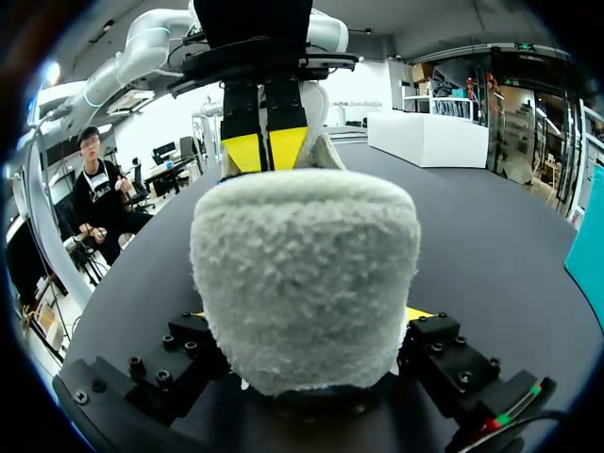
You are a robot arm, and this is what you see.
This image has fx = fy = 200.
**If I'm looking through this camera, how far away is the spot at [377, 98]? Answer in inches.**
Its depth is about 144.5in.

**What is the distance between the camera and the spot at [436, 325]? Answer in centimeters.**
Estimated at 6.4cm.

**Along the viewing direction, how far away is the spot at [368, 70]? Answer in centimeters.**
Approximately 337.8cm.

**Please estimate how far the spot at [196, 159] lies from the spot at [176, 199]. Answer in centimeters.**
Around 186.0cm.

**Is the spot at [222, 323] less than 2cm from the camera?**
No.

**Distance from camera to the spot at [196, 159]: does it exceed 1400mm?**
Yes.

